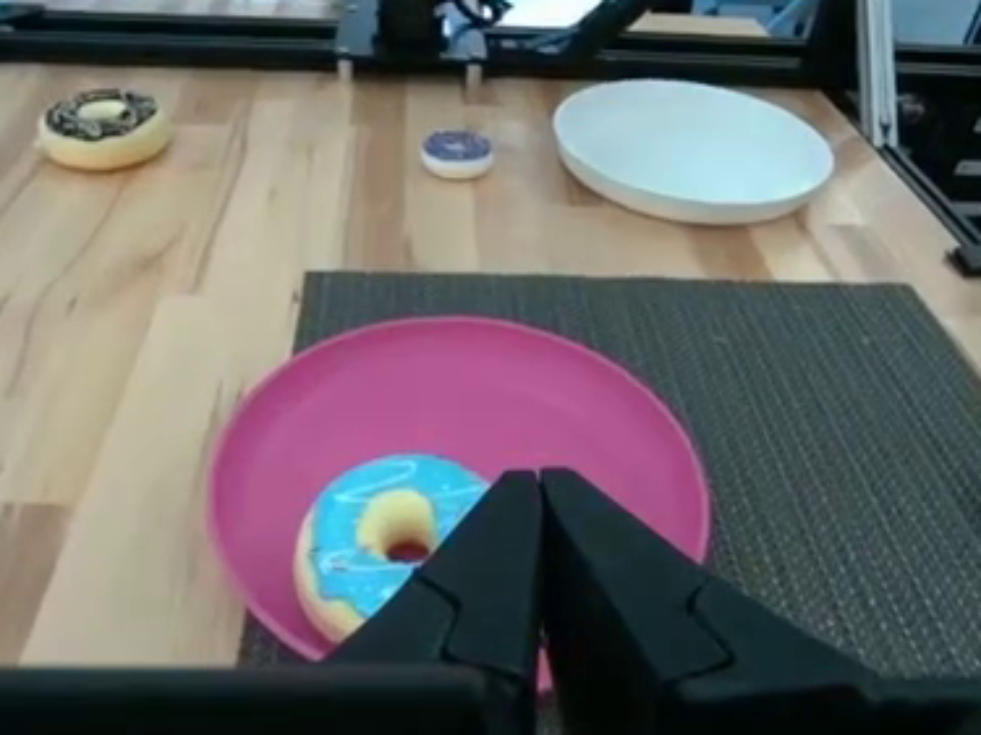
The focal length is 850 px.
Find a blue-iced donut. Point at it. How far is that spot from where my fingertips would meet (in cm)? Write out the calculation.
Where the fingertips would meet: at (544, 513), depth ~ 11.0 cm
Blue-iced donut: at (388, 511), depth ~ 30.9 cm
Ahead = object depth - fingertip depth = 30.9 - 11.0 = 19.9 cm
Right of the fingertips ~ -3.8 cm
Down from the fingertips ~ 3.4 cm
Total distance = sqrt(ahead**2 + right**2 + down**2) = sqrt(19.9**2 + (-3.8)**2 + 3.4**2) = 20.5 cm
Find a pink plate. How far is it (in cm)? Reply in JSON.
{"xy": [469, 391], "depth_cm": 40.1}
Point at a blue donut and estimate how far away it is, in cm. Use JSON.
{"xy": [359, 576], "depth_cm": 28.7}
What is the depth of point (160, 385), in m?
0.405
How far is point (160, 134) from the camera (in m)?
0.574
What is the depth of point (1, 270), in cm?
47.0
